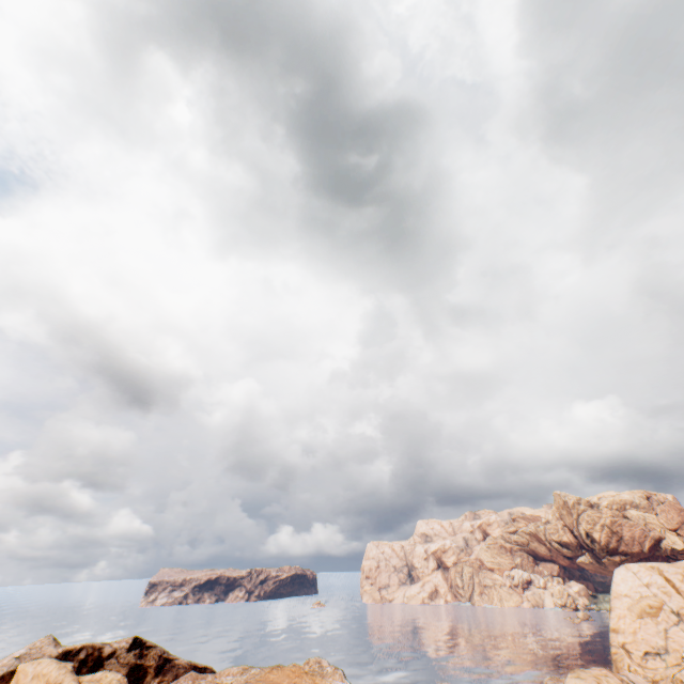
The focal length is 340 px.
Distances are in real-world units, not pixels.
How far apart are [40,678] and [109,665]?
54.9ft

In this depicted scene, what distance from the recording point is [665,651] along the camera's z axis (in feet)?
212

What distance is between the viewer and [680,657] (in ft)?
205

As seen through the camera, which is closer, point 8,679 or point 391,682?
point 8,679

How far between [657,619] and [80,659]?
107790mm

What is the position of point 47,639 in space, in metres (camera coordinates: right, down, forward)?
(-51.82, 52.38, 60.19)

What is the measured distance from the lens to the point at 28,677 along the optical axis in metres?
48.8

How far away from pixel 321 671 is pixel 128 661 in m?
37.9

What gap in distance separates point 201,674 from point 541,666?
75578 millimetres

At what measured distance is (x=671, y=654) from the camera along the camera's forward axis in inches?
2505

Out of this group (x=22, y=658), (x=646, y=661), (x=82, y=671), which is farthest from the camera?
(x=646, y=661)

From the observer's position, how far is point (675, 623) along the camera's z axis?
216 ft

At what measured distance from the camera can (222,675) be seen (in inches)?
1953

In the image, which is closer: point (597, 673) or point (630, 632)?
point (597, 673)

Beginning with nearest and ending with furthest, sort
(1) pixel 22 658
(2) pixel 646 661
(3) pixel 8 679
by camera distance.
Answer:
(3) pixel 8 679 → (1) pixel 22 658 → (2) pixel 646 661

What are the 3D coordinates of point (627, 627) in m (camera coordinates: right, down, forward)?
(58.57, 58.57, 70.06)

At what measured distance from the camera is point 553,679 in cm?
6469

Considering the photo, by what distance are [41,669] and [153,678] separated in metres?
23.3

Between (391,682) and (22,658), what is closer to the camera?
(22,658)

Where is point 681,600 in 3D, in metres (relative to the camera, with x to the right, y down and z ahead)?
(66.17, 50.33, 66.69)

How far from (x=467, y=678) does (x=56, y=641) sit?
7924cm

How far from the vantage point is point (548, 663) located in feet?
260

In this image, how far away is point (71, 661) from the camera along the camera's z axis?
57281mm
